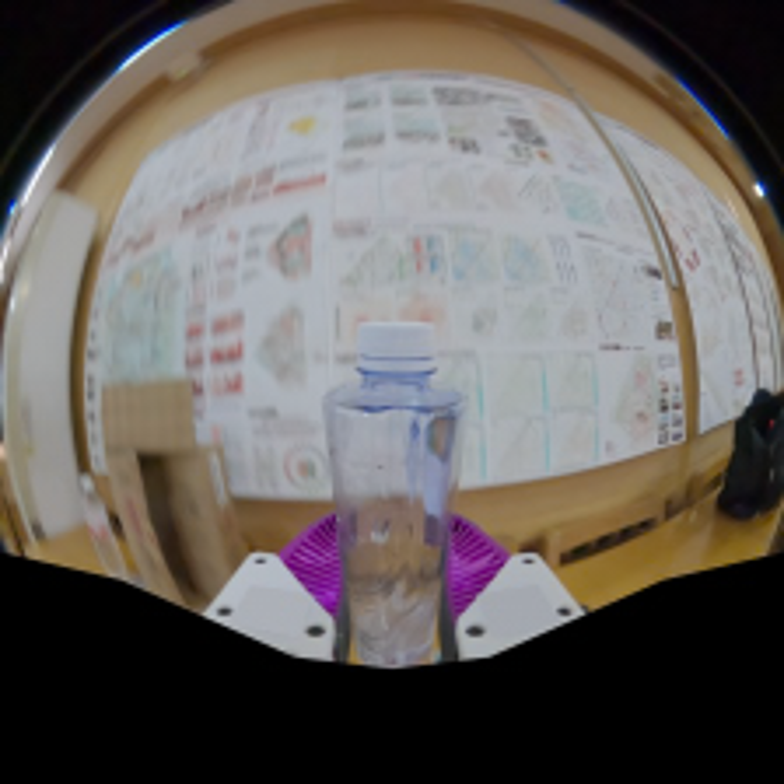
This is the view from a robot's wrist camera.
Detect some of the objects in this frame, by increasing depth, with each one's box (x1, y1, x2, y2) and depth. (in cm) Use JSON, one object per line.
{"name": "cardboard box", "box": [102, 382, 248, 612], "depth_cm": 37.9}
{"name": "poster sheet", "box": [84, 74, 686, 500], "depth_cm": 53.6}

